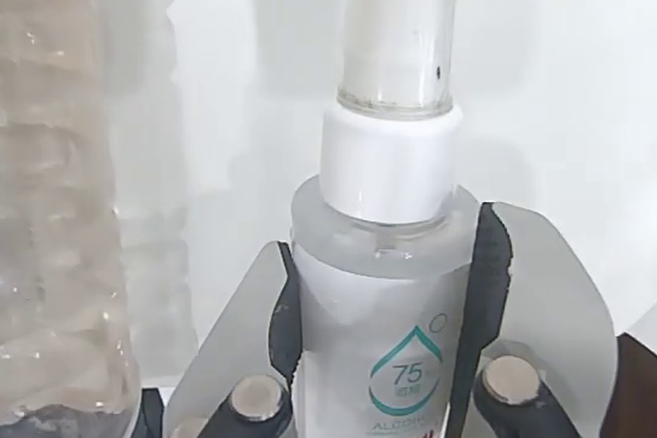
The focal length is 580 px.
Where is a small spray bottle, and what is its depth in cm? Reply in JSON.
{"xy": [381, 226], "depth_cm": 10.7}
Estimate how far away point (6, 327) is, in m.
0.125
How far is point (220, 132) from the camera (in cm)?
15.4
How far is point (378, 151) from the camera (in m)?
0.099
